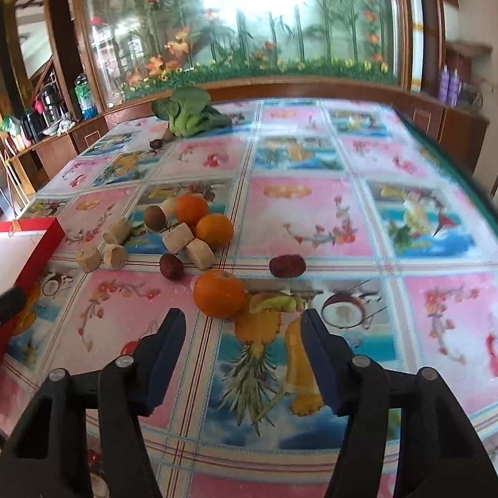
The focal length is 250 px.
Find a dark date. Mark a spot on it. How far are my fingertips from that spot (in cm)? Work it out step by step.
Where the fingertips would meet: pixel (245, 316), depth ≈ 12.9 cm
Dark date: pixel (171, 267), depth ≈ 18.5 cm
Forward = object depth - fingertip depth = 18.5 - 12.9 = 5.6 cm
Right of the fingertips ≈ -5.7 cm
Down from the fingertips ≈ -2.2 cm
Straight-line distance = √(forward² + right² + down²) = √(5.6² + (-5.7)² + (-2.2)²) = 8.3 cm
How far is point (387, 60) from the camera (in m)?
0.836
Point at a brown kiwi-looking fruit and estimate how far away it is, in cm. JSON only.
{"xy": [155, 217], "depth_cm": 23.2}
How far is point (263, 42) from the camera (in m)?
0.913
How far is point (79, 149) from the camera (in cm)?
116.2
